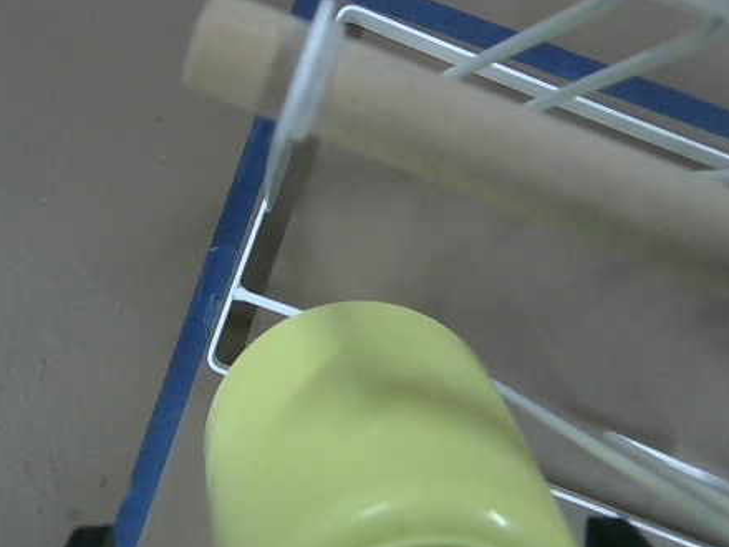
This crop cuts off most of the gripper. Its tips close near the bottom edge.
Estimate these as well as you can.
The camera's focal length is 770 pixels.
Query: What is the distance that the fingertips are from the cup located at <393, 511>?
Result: 5.6 centimetres
